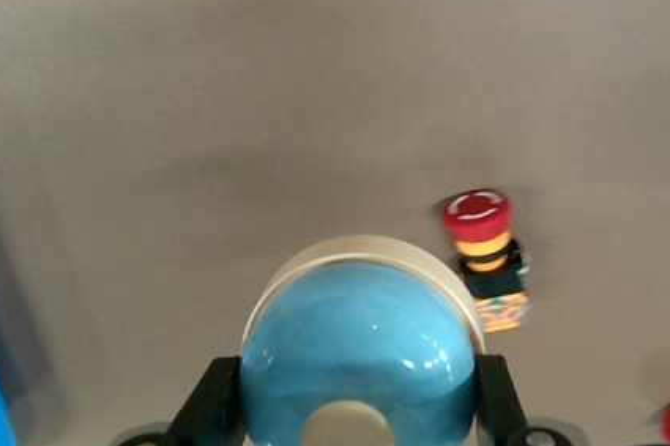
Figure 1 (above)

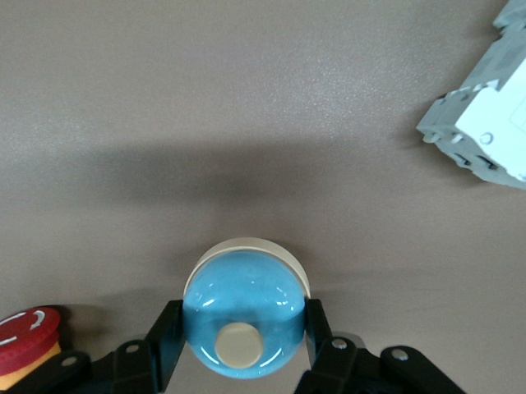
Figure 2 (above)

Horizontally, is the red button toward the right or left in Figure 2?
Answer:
Left
